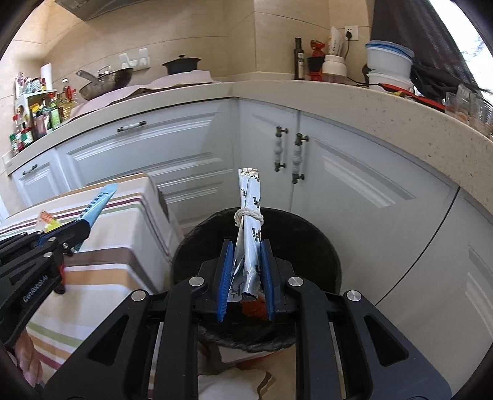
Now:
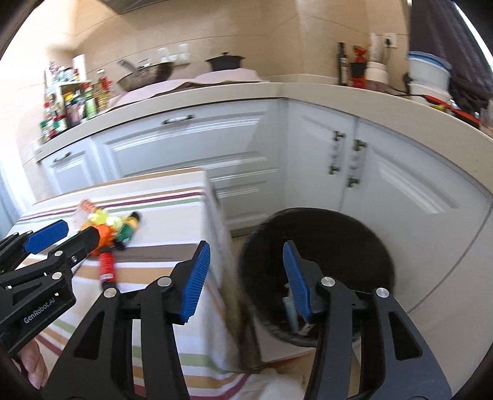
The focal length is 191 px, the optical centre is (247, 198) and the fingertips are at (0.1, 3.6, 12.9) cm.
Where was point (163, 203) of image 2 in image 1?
[107, 211]
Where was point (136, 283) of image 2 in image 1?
[80, 284]
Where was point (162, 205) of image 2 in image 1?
[105, 213]
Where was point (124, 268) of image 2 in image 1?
[72, 271]
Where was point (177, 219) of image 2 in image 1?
[115, 225]
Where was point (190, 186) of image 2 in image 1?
[132, 193]
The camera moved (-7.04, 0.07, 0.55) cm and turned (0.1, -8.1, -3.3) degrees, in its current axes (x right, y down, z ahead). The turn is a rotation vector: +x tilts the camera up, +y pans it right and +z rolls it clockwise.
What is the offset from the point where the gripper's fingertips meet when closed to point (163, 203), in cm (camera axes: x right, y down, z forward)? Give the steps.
Same point in image 1: (107, 211)
Lens distortion: too large to triangulate
Estimated depth ≈ 31.1 cm
Right of the camera ≈ -14.6 cm
Down from the camera ≈ 0.9 cm
From the fingertips = (right, down, depth) − fingertips = (-14.6, 0.9, 31.1) − (0.1, 3.6, 12.9) = (-14.7, -2.7, 18.2) cm
Between the fingers? no
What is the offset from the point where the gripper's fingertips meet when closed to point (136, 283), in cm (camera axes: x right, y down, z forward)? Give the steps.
Same point in image 1: (80, 284)
Lens distortion: too large to triangulate
Estimated depth ≈ 17.6 cm
Right of the camera ≈ -12.6 cm
Down from the camera ≈ 9.8 cm
From the fingertips = (right, down, depth) − fingertips = (-12.6, 9.8, 17.6) − (0.1, 3.6, 12.9) = (-12.7, 6.2, 4.7) cm
Between the fingers? no
